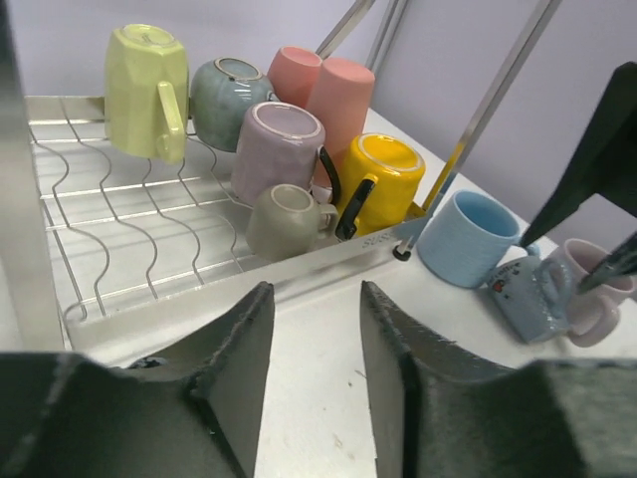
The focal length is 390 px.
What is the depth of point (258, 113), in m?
0.380
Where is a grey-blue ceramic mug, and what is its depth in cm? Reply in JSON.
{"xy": [523, 294], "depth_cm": 44.0}
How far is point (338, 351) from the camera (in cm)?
36.8
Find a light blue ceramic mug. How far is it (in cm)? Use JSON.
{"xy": [468, 237], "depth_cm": 45.2}
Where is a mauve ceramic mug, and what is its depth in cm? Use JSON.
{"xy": [598, 311], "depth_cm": 43.1}
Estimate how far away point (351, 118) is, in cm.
42.3
